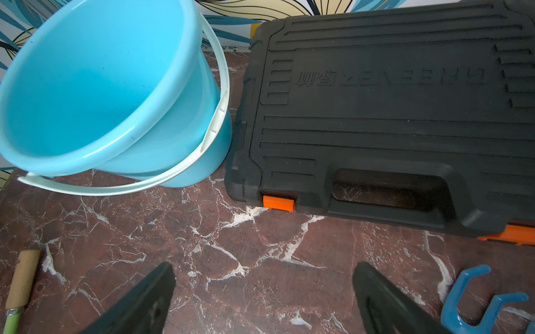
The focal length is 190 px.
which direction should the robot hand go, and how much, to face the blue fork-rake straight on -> 20.1 centimetres to the right and 14.2 centimetres down.
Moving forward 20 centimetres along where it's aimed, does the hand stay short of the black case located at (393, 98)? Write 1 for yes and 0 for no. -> 0
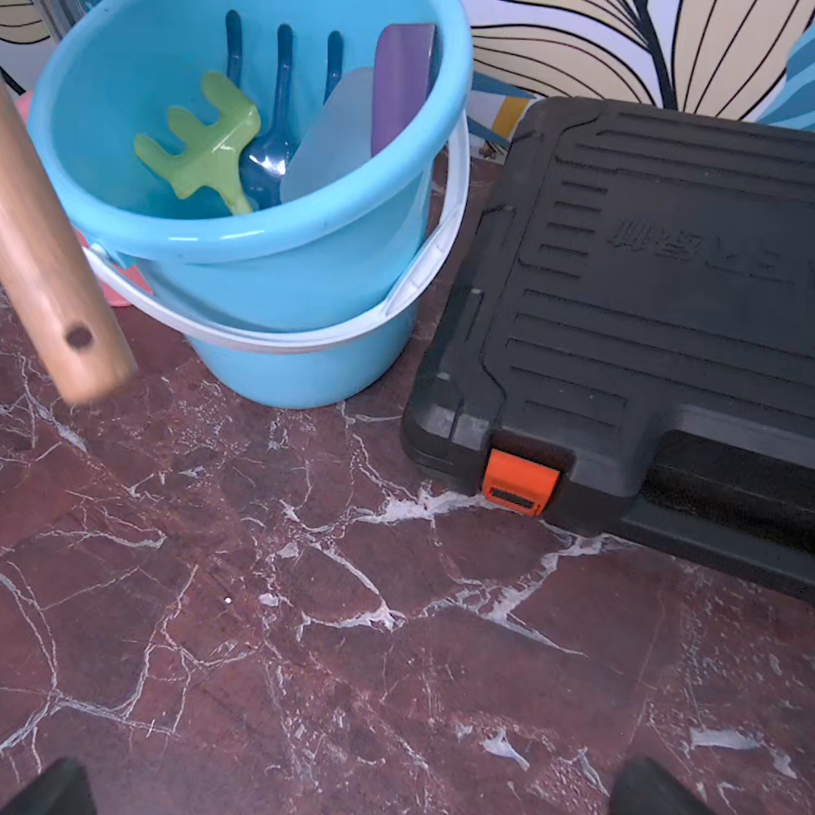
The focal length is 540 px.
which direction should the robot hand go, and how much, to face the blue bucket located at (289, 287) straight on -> 3.0 centimetres to the left and 4.7 centimetres up.
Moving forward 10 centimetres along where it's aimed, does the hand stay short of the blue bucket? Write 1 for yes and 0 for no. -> 1
